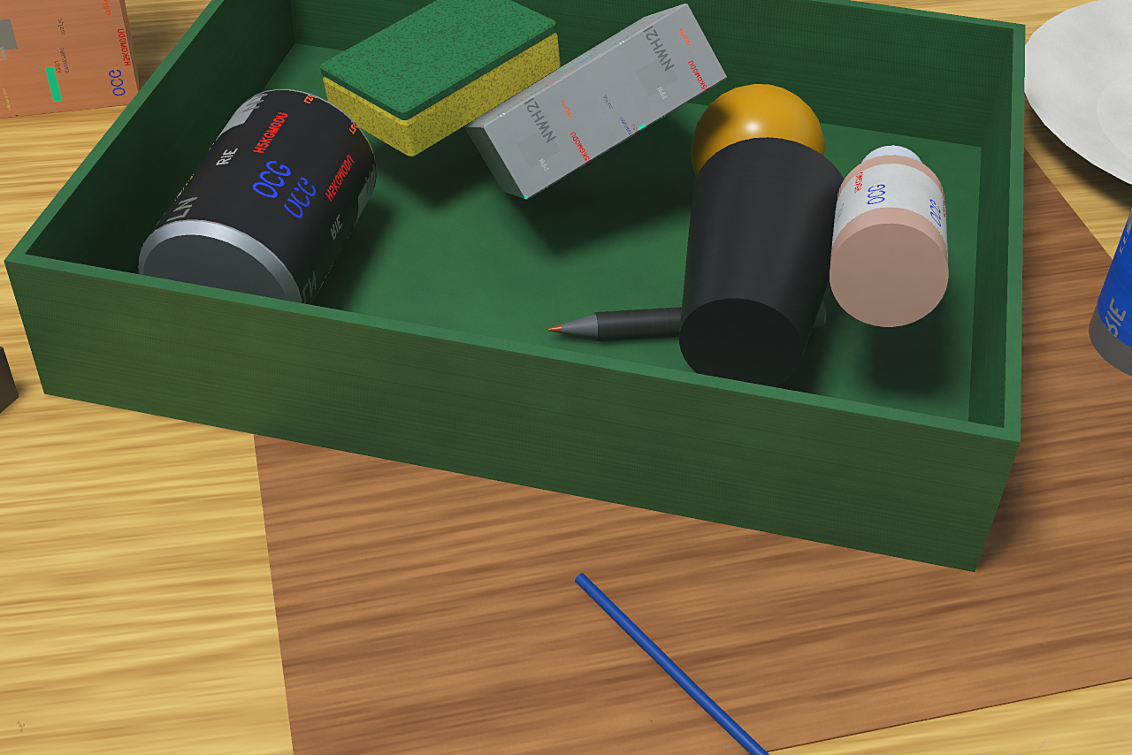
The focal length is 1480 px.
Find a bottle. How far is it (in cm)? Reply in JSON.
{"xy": [890, 240], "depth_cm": 58.4}
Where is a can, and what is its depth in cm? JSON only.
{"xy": [267, 201], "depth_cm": 62.9}
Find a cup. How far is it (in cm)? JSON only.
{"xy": [757, 259], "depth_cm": 61.4}
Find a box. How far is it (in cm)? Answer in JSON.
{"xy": [596, 102], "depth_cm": 66.9}
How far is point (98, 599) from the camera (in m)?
0.57
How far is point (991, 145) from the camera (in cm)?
74.7
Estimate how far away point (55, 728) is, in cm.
52.7
